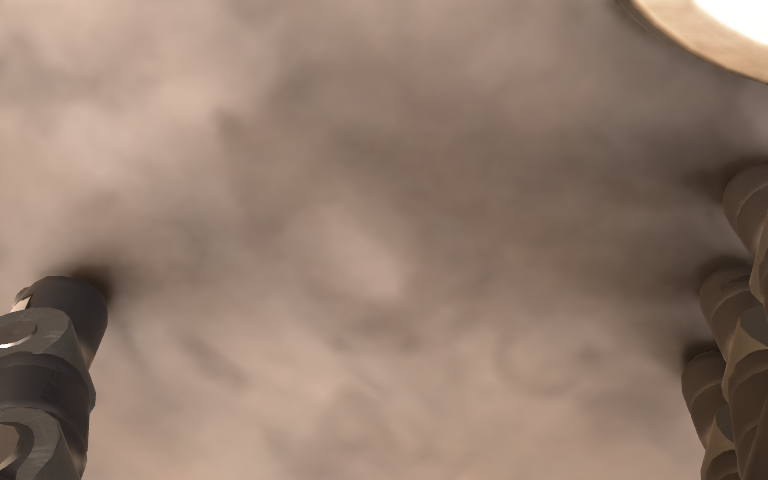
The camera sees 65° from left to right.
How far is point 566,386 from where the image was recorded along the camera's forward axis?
0.492ft

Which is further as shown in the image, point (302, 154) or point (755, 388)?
point (302, 154)

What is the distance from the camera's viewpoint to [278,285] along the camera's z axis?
14.0cm

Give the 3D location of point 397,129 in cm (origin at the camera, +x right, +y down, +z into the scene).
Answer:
(0.3, -2.2, 12.2)

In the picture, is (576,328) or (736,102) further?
(576,328)

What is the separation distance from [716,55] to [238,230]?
3.89 inches

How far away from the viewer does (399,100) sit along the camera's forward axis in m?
0.119

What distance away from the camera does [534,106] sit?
4.68 inches

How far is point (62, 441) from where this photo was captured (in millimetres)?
88

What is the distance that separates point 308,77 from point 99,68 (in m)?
0.041

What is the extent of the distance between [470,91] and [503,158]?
0.016 metres

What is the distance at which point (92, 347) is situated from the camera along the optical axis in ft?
0.414

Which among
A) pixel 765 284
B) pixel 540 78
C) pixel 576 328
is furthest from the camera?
pixel 576 328

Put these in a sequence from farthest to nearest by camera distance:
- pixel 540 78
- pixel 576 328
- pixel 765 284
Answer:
pixel 576 328
pixel 540 78
pixel 765 284

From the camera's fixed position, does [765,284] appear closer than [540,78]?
Yes

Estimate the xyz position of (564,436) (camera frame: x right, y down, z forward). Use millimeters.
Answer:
(47, 52, 157)

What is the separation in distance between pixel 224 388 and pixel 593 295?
0.094 metres

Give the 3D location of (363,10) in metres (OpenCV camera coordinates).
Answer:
(-0.004, -0.043, 0.112)

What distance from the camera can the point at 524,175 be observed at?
0.125 metres

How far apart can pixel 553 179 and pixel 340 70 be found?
49mm

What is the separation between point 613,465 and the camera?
0.161 metres

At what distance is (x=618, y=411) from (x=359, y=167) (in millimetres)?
92

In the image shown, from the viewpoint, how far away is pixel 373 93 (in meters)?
0.119
